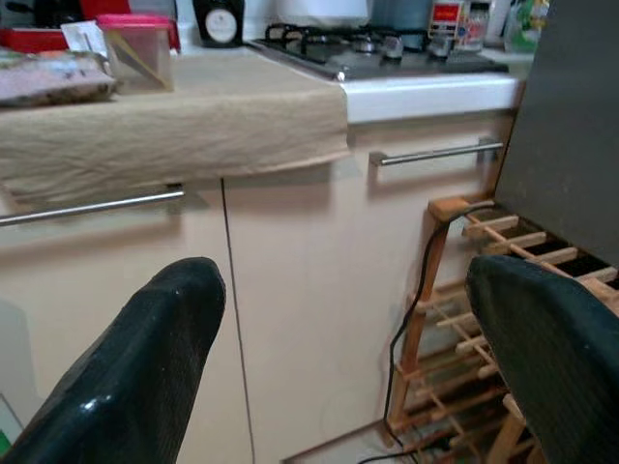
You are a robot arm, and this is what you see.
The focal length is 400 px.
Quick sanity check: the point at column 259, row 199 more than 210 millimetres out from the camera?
Yep
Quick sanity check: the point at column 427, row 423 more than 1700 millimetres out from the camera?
Nope
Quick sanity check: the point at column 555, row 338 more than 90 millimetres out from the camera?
Nope
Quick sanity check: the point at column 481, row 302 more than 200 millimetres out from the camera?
Nope
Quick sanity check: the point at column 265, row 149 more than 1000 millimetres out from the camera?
Nope
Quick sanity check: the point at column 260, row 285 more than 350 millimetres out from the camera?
Yep
